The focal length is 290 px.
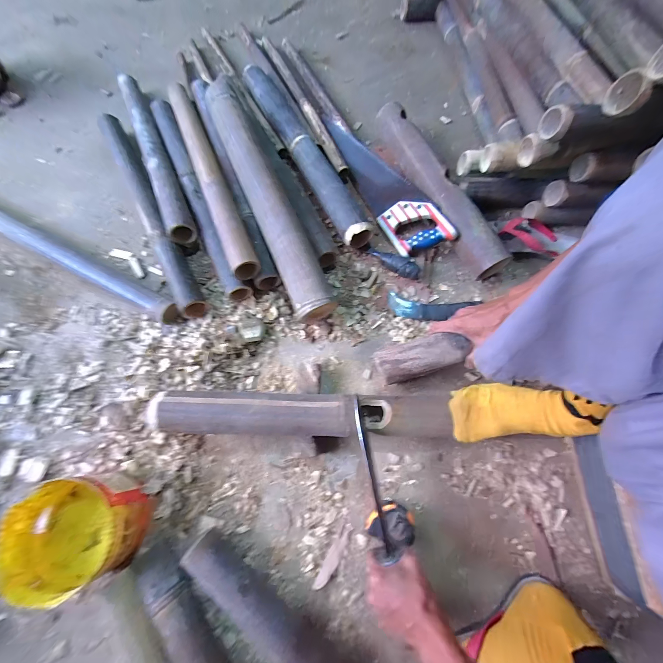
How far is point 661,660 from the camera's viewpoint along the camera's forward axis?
39.5 cm

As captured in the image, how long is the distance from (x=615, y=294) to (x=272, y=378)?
0.492 m

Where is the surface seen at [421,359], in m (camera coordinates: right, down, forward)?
(0.153, 0.047, 0.486)

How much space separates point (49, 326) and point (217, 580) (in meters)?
0.581

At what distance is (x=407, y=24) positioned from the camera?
93.4 centimetres

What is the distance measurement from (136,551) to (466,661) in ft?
1.572

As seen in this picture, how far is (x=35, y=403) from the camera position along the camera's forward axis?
528mm

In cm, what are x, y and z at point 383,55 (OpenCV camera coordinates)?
(16.7, -87.7, 91.0)

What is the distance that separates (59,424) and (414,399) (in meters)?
0.633

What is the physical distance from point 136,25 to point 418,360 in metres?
1.463

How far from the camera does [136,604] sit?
0.406m

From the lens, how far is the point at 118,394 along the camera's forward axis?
539 millimetres

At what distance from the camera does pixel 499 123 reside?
0.655 meters

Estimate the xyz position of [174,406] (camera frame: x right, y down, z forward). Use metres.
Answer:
(-0.241, 0.116, 0.440)

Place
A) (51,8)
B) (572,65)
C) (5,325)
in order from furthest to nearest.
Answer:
(51,8) → (5,325) → (572,65)

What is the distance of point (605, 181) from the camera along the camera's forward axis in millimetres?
538

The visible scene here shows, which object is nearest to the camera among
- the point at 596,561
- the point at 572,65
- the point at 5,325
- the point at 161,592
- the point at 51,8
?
the point at 161,592

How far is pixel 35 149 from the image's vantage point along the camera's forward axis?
30.32 inches

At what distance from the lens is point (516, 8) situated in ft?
1.892

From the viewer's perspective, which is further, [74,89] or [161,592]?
[74,89]

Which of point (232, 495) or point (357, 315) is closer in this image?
point (232, 495)

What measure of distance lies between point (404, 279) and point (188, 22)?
1.204 meters
